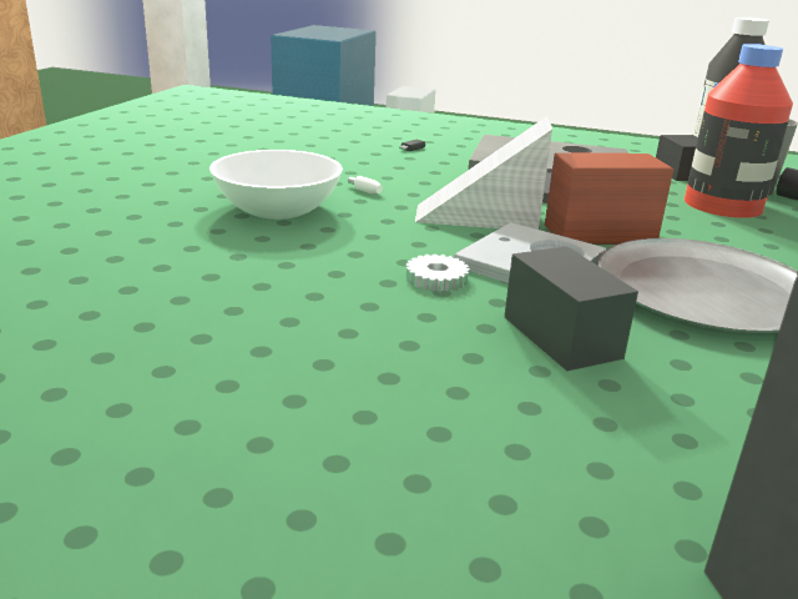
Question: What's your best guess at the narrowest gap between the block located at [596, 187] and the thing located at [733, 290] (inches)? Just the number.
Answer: 0.5

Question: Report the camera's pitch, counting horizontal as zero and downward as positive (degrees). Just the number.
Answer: 26

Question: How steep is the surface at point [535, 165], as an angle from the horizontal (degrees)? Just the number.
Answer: 90

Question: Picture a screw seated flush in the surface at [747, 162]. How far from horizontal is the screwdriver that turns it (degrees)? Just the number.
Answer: 0

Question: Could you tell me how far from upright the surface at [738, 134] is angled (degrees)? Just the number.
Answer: 0

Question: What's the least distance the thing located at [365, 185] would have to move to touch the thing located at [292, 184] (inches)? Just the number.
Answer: 1.4

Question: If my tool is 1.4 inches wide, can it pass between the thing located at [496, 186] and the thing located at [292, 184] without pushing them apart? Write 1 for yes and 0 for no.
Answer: 1

